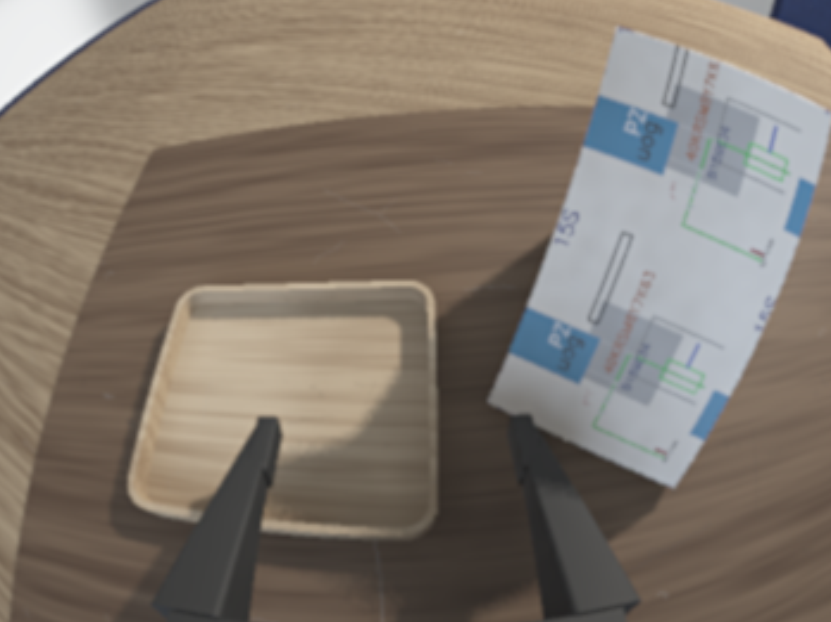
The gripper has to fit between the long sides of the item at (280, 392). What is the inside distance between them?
8.7 centimeters

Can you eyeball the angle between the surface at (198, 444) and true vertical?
90°

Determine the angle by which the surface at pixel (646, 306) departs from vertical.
39°

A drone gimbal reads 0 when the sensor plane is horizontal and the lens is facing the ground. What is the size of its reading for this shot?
34°

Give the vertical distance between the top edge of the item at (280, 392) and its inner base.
0.9 centimeters

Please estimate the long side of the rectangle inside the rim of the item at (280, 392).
10.0 centimeters

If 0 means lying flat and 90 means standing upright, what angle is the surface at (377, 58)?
0°

